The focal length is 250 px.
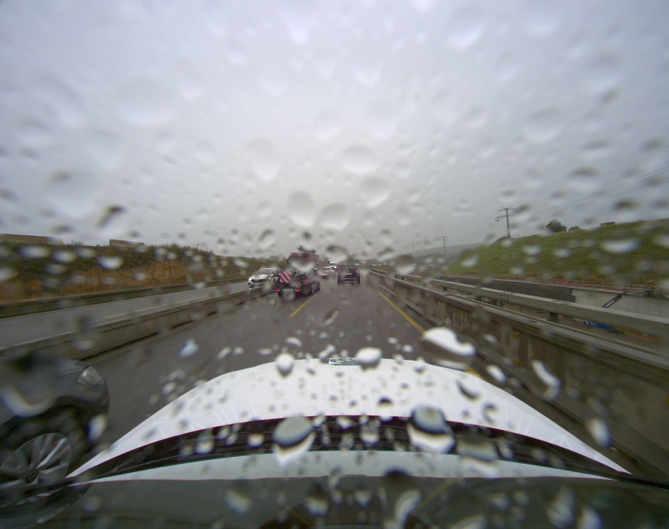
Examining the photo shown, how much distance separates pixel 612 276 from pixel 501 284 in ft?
97.0

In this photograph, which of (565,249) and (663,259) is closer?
(663,259)

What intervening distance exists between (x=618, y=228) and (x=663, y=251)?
2446 cm

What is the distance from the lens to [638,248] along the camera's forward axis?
43.0 meters

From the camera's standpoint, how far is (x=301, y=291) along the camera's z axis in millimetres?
11320

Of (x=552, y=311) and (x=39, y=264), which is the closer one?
(x=552, y=311)

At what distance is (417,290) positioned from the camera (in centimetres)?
769

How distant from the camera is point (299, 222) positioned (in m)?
11.1

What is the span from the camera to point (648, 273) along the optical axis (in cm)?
3714

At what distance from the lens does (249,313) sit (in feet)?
35.5

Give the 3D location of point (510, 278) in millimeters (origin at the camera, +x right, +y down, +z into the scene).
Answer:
(48056, 4214, 70156)

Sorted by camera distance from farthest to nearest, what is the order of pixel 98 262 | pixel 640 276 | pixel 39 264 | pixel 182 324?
pixel 640 276 → pixel 98 262 → pixel 39 264 → pixel 182 324

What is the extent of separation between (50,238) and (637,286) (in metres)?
69.8

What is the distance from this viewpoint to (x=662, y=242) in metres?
40.3

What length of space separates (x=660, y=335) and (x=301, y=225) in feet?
153

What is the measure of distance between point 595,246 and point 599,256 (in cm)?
648

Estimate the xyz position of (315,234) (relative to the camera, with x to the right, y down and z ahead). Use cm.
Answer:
(-107, -126, 1127)

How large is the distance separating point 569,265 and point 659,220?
17.0m

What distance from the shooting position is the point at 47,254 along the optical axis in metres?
19.0

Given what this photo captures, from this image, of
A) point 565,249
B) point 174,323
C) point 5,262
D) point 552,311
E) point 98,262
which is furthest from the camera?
point 565,249

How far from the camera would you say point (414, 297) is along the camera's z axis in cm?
805

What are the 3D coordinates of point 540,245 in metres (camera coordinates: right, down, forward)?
(62.11, -5.25, 77.29)

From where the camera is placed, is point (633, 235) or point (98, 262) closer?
point (98, 262)
